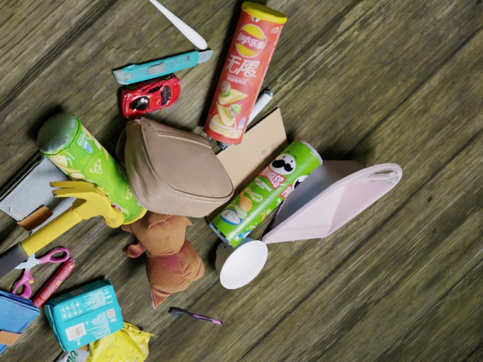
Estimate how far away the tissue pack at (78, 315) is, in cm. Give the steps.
Opposite edges: (51, 328), (117, 300)
True span parallel to the image plane ≈ 12.8 cm
Span in the image = sqrt((117 - 51)^2 + (328 - 300)^2) = 72 px
Focal length ≈ 650 px
Distance = focal length * true span / span in the image = 650 * 12.8 / 72 = 115.6 cm
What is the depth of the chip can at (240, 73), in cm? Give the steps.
Opposite edges: (266, 6), (217, 141)
True span parallel to the image plane ≈ 22.8 cm
Span in the image = sqrt((266 - 217)^2 + (141 - 6)^2) = 144 px
Distance = focal length * true span / span in the image = 650 * 22.8 / 144 = 102.9 cm
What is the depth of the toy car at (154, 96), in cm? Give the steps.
Opposite edges: (119, 104), (180, 88)
True span parallel to the image plane ≈ 9.6 cm
Span in the image = sqrt((180 - 119)^2 + (104 - 88)^2) = 63 px
Distance = focal length * true span / span in the image = 650 * 9.6 / 63 = 99.0 cm
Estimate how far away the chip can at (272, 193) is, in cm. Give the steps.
Opposite edges: (219, 237), (312, 147)
True span parallel to the image plane ≈ 24.5 cm
Span in the image = sqrt((312 - 219)^2 + (237 - 147)^2) = 129 px
Distance = focal length * true span / span in the image = 650 * 24.5 / 129 = 123.4 cm
